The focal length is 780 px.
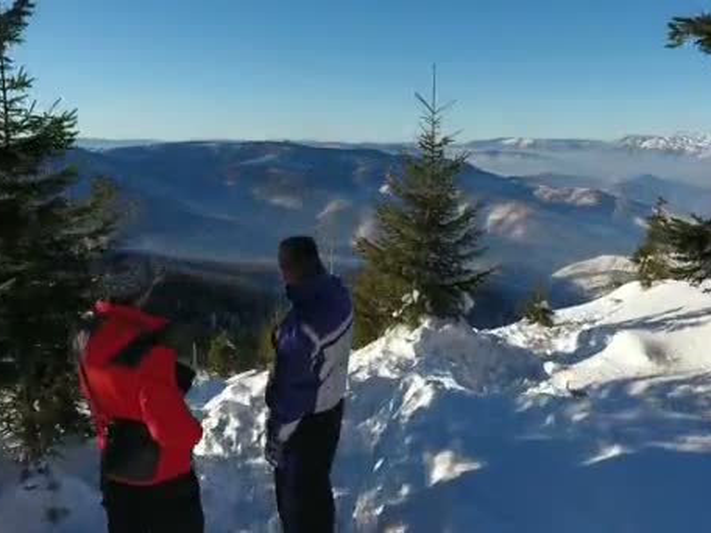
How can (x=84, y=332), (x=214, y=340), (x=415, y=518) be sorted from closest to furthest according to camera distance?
(x=84, y=332) → (x=415, y=518) → (x=214, y=340)

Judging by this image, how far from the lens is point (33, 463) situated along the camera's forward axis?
7.42 meters

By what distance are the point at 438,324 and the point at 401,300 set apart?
390 cm

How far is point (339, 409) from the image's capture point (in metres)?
5.09

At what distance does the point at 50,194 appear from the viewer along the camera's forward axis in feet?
35.3

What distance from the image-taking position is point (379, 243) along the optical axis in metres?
19.2

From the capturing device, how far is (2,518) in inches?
258

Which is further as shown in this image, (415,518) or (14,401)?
(14,401)

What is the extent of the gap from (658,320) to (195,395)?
993 cm

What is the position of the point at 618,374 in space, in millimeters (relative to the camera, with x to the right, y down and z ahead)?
(4560, 1880, 13432)

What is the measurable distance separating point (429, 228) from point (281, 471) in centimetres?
1370

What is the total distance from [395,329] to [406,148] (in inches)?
196

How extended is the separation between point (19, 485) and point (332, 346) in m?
3.75

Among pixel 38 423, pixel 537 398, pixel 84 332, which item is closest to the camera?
pixel 84 332

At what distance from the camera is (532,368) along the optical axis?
559 inches

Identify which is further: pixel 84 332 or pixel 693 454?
pixel 693 454

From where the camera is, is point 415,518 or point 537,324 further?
point 537,324

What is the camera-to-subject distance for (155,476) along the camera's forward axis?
427 cm

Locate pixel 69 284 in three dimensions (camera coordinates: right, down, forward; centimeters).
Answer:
(-377, 24, 1042)

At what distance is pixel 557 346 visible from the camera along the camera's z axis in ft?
54.4

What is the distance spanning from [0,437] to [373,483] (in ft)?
16.5

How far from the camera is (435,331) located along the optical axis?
1463 cm

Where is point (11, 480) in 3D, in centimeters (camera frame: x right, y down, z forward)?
(-304, 190, 700)
